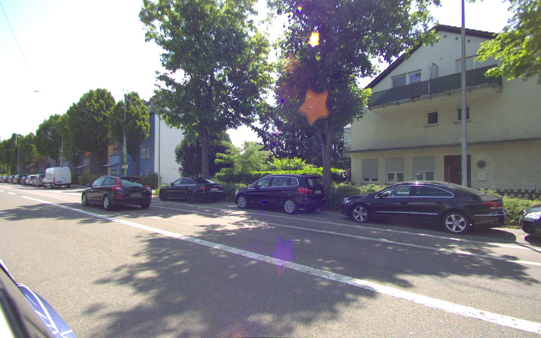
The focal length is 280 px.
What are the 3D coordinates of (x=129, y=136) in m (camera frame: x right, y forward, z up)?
(-15.39, 31.67, 3.44)

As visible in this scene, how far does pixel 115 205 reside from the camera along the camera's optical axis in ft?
34.9

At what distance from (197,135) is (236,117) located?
4.80 metres

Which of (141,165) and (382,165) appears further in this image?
(141,165)

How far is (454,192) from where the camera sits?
7843 mm

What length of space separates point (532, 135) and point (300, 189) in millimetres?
12199

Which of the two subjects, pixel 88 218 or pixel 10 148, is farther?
pixel 10 148

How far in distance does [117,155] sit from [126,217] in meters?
30.5

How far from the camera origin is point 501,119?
14685 millimetres

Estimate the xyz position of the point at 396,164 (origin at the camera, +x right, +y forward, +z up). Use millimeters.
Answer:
(8708, 18812, 224)

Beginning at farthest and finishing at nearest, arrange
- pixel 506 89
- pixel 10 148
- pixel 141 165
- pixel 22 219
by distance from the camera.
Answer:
pixel 10 148 > pixel 141 165 > pixel 506 89 > pixel 22 219

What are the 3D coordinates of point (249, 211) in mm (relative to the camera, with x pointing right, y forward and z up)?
(-741, 12330, -1862)

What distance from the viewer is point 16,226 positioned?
7.84m

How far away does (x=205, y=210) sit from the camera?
1243 centimetres

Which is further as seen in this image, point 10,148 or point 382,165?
point 10,148

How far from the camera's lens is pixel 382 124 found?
64.1ft

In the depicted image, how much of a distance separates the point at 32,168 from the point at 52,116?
2493 centimetres

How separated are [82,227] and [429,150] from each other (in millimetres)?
18009

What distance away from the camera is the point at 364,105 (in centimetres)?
1291

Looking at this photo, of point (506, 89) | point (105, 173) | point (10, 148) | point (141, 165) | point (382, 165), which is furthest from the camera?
point (10, 148)

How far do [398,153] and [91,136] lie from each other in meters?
37.2

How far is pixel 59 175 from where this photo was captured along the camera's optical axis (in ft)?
116

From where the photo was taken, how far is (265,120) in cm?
3790
